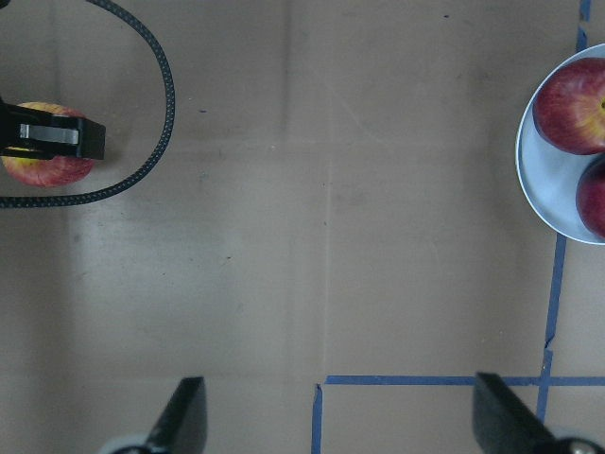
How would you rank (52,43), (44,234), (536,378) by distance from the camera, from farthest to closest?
(536,378) > (44,234) > (52,43)

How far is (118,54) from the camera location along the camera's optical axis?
1.298ft

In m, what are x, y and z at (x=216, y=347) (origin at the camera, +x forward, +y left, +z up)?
(0.442, 0.093, -0.125)

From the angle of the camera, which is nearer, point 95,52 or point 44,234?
point 95,52

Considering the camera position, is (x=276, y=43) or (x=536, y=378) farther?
(x=536, y=378)

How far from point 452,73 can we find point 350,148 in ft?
0.379

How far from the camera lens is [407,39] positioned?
397mm

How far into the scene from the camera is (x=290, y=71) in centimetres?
40.0

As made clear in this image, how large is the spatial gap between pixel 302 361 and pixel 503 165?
0.905 ft

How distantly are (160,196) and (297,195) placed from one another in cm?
13.1

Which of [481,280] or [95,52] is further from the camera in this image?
[481,280]

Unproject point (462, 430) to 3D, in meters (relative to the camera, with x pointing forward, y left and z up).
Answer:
(0.462, -0.164, -0.219)

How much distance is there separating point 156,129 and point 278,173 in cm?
12.0

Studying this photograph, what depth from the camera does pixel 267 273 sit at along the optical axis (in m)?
0.431

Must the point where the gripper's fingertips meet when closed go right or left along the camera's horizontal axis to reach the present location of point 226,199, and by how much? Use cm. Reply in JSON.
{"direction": "left", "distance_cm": 8.9}

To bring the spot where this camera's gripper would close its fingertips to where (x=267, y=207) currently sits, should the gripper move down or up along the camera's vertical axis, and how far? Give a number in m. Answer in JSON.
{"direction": "up", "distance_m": 0.076}

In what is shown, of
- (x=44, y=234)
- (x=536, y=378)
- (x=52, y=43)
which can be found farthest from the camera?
(x=536, y=378)

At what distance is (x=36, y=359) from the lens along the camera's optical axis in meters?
0.441

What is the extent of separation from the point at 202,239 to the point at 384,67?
23.5 cm

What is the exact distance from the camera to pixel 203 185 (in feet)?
1.364

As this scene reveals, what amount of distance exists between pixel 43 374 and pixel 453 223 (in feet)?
1.443

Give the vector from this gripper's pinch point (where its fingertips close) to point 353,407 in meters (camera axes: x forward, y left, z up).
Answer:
(0.296, -0.036, -0.131)

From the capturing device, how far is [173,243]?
424 millimetres

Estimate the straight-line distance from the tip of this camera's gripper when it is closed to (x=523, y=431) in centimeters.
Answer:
6.6

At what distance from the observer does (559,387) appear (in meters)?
0.456

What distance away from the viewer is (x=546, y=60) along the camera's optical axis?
15.80 inches

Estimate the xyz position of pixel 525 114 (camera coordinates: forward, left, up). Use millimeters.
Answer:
(397, -197, 99)
